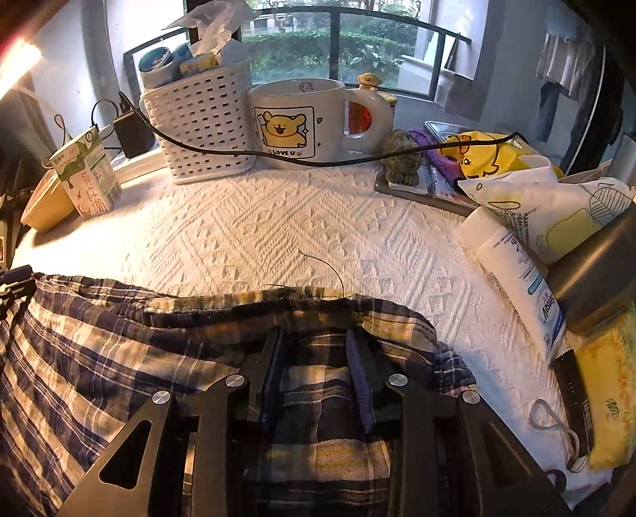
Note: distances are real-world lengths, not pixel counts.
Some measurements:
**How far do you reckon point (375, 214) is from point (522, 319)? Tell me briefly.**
Roughly 13.5cm.

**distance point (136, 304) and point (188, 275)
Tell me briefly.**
It's about 4.5cm.

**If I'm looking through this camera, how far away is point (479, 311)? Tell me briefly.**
13.1cm, roughly.

